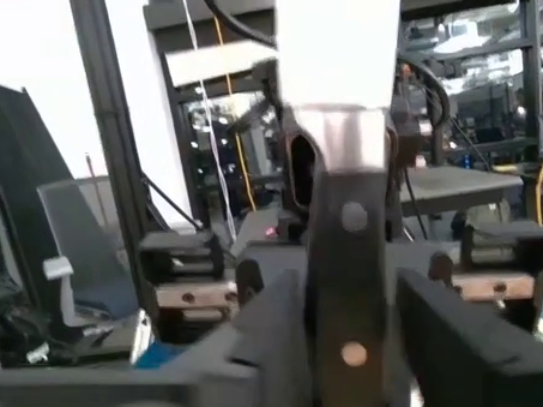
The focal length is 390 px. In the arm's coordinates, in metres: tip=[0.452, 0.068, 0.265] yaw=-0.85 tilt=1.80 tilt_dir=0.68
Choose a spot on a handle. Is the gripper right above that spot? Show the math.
Handle: pixel (348, 288)
Where the gripper would land: (355, 280)
Offset right in the picture ≈ -0.003 m
Offset up in the picture ≈ -0.012 m
Picture right, in the arm's axes = (cos(yaw), sin(yaw)) = (cos(-0.85), sin(-0.85)) = (0.660, -0.751)
Picture up, in the arm's axes = (-sin(yaw), cos(yaw)) = (0.751, 0.660)
Move = offset right * picture right + offset up * picture up = -0.003 * (0.660, -0.751) + (-0.012) * (0.751, 0.660) = (-0.011, -0.006) m
Goal = tip + move = (0.452, 0.068) + (-0.011, -0.006) = (0.441, 0.062) m
Length of the move = sqrt((-0.011)^2 + (-0.006)^2) = 0.013 m
Lined up (within 0.02 m)? 0.013 < 0.02, so yes
